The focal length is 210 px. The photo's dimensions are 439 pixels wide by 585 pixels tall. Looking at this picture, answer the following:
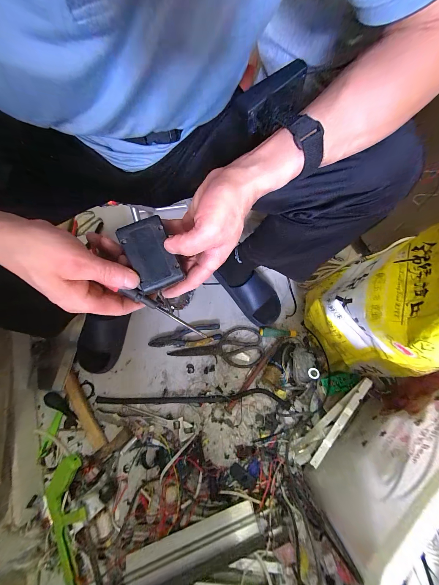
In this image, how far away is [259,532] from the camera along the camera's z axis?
16.63 inches

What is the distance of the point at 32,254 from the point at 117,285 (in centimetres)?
6.9

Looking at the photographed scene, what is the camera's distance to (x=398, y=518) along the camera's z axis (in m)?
0.237

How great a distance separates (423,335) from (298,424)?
1.296 feet

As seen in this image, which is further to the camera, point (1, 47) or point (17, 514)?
point (17, 514)

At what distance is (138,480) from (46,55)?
2.324ft

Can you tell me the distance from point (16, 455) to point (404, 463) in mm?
728

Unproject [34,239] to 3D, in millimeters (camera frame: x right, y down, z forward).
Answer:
(-154, -45, 174)

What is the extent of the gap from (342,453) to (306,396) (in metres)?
0.122

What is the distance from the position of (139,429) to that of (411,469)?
0.525 meters

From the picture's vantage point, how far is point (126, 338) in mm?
601

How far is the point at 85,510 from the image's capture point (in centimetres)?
40.6

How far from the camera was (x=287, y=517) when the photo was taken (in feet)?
1.479

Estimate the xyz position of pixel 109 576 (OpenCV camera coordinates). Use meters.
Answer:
(-0.210, 0.541, 0.397)

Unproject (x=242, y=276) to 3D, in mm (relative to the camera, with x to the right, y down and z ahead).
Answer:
(64, -46, 577)

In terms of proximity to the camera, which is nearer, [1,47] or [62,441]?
[1,47]

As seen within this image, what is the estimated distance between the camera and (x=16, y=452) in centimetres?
45.2

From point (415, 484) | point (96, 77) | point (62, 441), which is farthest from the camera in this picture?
point (62, 441)

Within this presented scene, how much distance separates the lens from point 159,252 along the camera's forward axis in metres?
0.228

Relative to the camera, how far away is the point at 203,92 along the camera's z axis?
234 mm

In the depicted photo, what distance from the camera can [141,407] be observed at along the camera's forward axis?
1.760 ft

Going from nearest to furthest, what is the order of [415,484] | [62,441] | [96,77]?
[96,77] → [415,484] → [62,441]

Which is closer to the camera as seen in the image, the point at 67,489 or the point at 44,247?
the point at 44,247
